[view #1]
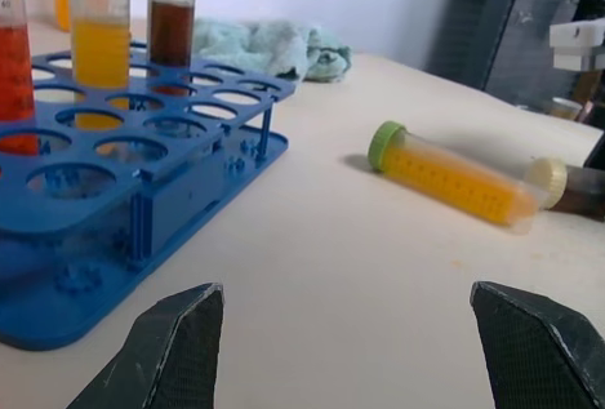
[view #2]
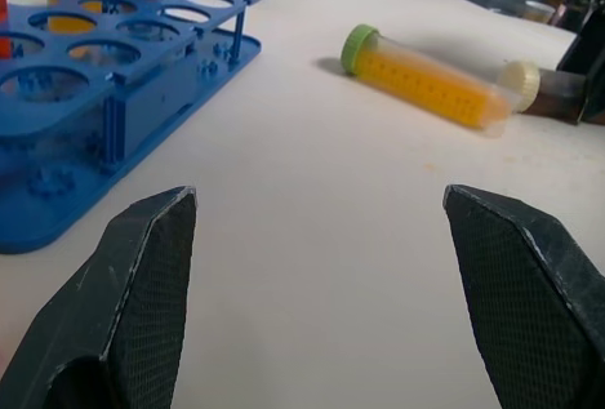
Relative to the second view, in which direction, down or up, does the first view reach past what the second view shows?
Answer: up
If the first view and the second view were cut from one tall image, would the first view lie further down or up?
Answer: up
